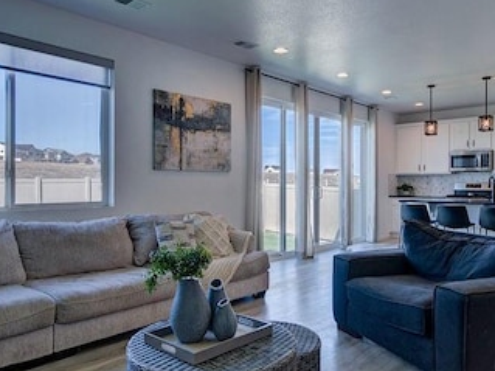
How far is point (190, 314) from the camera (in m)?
2.10
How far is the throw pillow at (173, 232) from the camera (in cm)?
403.5
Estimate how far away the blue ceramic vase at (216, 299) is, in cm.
217.6
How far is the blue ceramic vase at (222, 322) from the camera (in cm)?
214.1
